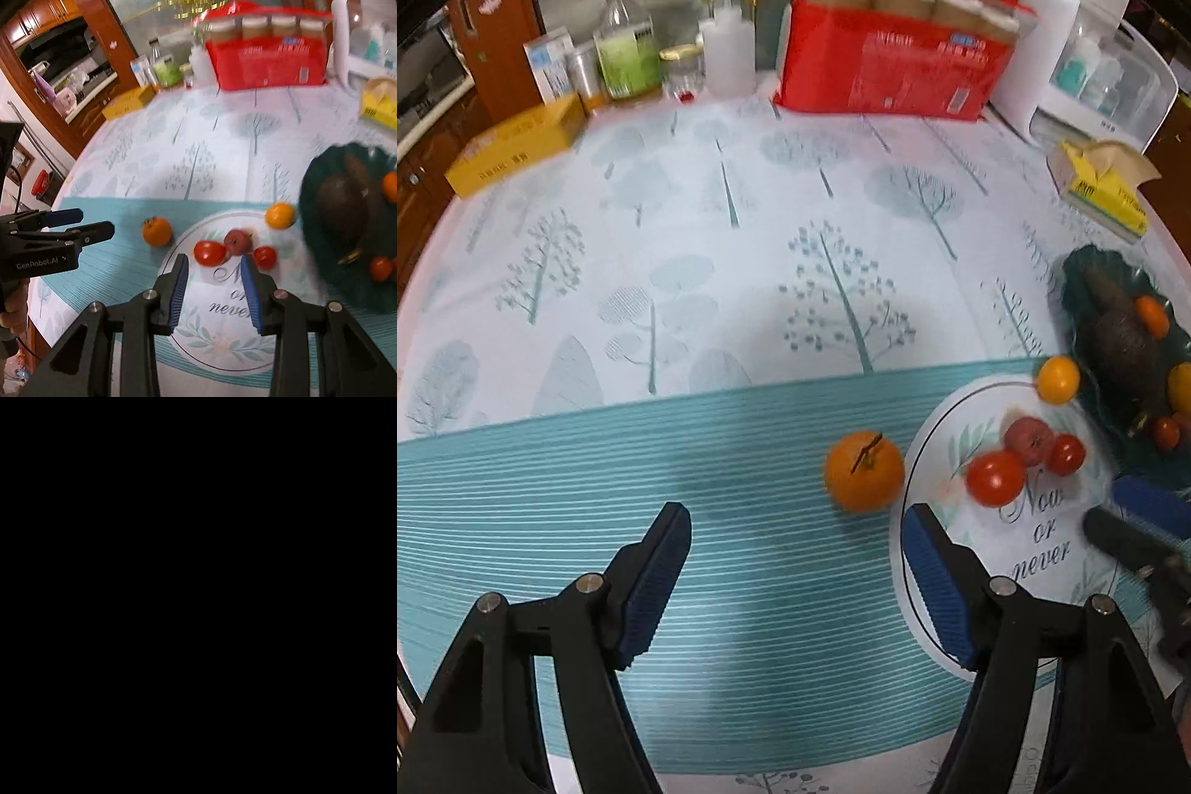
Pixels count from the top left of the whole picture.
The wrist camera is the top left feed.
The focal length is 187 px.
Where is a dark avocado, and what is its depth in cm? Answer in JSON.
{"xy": [343, 210], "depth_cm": 15.3}
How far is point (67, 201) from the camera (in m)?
0.379
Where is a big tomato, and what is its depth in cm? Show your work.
Position in the image: (209, 252)
Endpoints: (193, 253), (226, 253)
Size in pixels = 226 - 193 = 33 px
Real size ≈ 3.7 cm
Distance = focal length * real size / size in pixels = 187 * 3.7 / 33 = 21.0 cm
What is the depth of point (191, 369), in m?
0.156
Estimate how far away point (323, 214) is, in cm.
17.3
